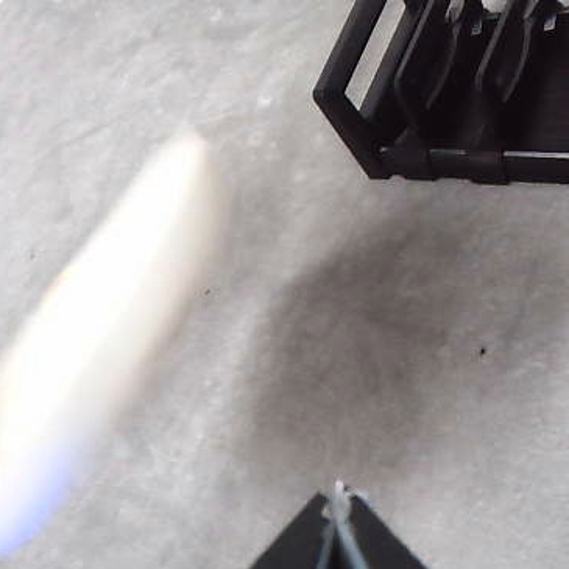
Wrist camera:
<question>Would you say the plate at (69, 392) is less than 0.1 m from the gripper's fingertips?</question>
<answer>No.</answer>
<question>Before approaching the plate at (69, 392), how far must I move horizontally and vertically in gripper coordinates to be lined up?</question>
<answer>0.113 m to the left; 0.040 m down.</answer>
